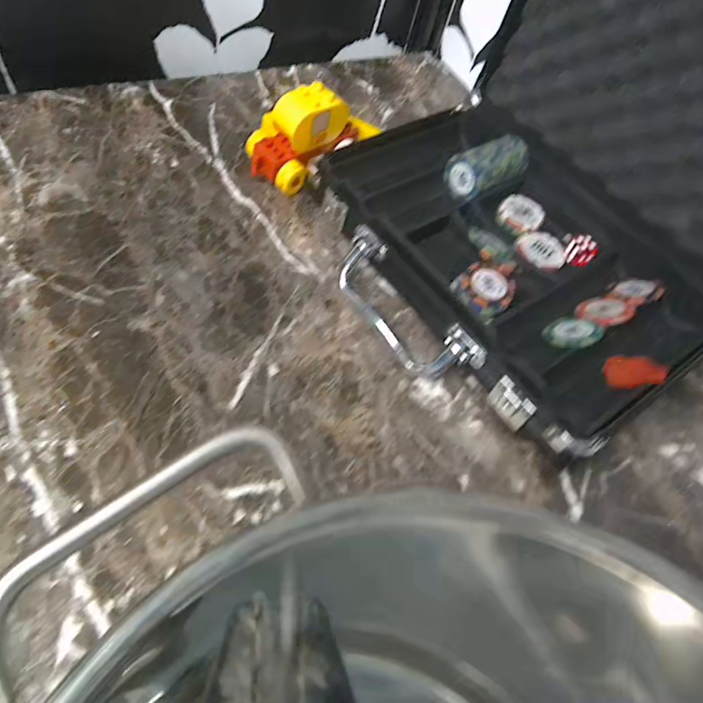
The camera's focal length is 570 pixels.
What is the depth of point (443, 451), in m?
0.378
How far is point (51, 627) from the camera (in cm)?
29.2
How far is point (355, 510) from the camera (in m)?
0.174
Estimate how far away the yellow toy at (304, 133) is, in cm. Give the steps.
Real span ~ 9.9 cm
Opposite edges: (251, 172), (346, 103)
Apparent span = sqrt((346 - 251)**2 + (172 - 103)**2) = 117 px
Depth = focal length * real span / apparent span = 570 * 9.9 / 117 = 48.2 cm
